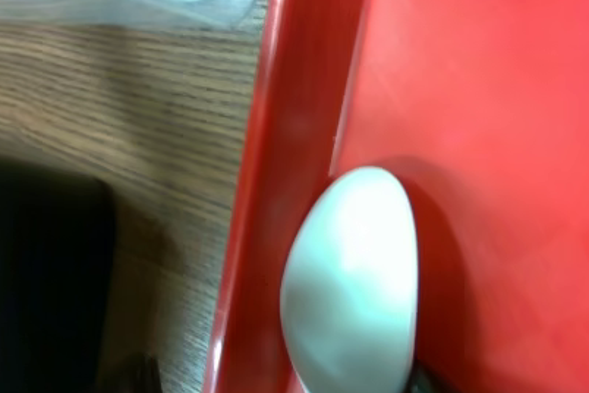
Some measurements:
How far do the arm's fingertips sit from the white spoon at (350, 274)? My estimate: 25mm.
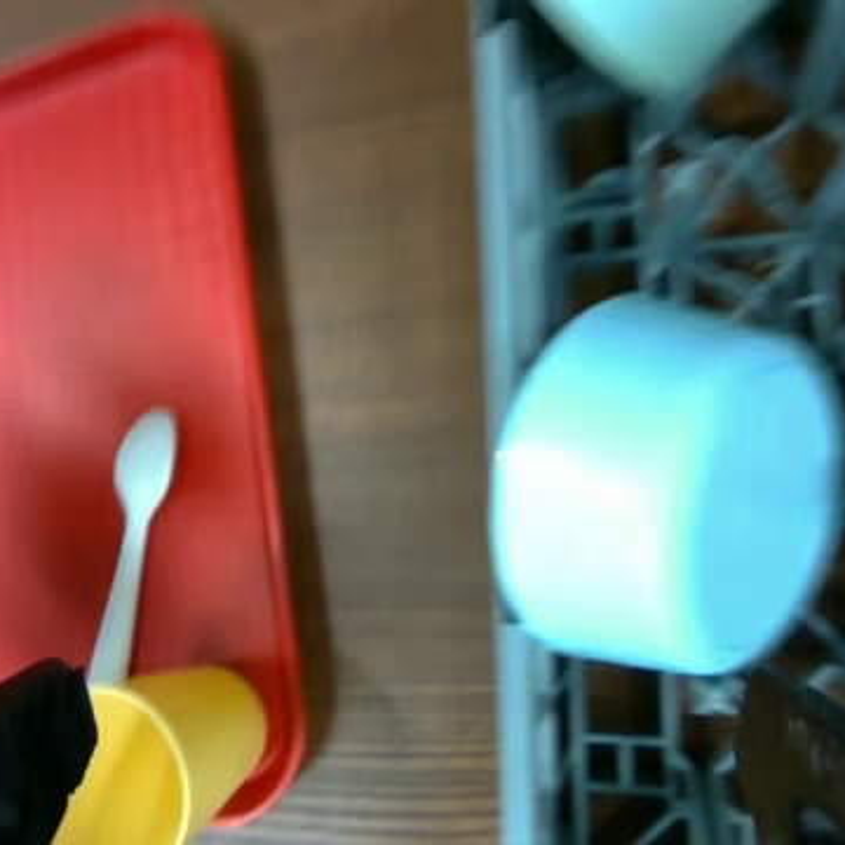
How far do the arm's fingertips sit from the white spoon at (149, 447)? My estimate: 315mm.
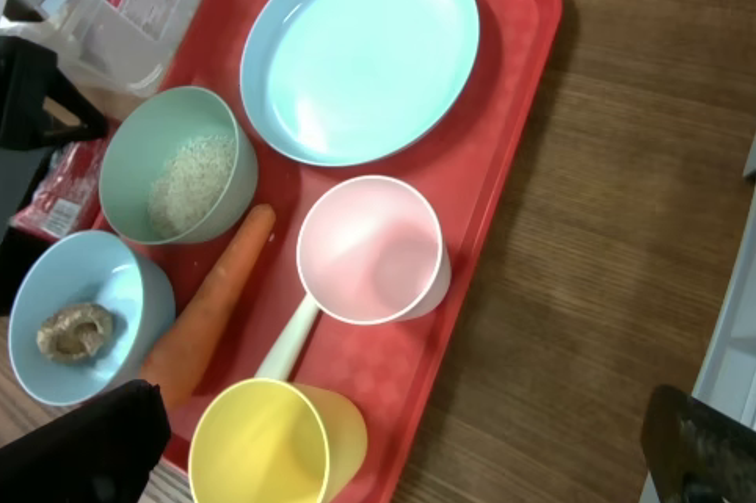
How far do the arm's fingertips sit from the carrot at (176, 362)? My estimate: 277mm.
